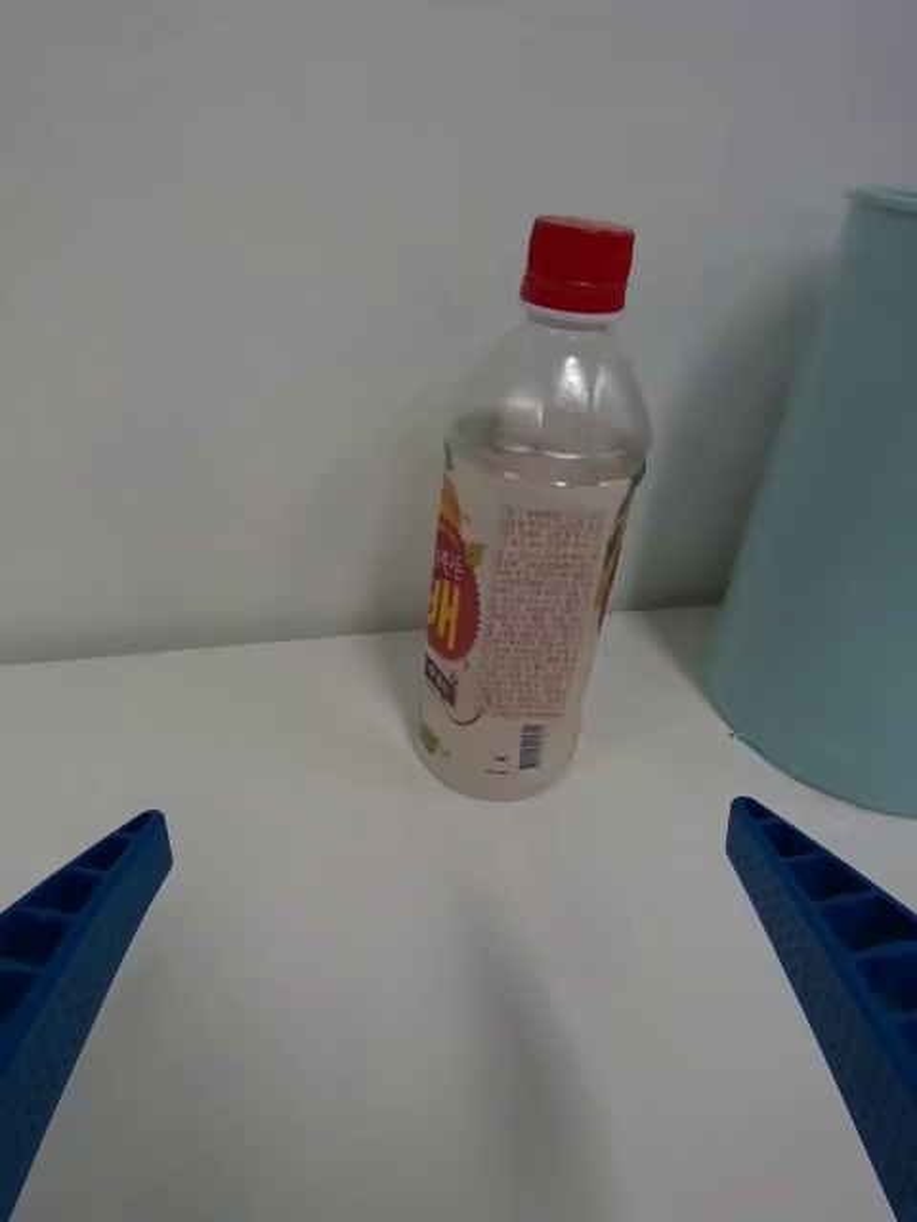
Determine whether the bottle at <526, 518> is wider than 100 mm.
nope
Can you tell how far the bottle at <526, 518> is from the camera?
I'd say 0.234 m.
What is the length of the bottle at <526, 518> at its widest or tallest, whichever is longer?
About 0.206 m.
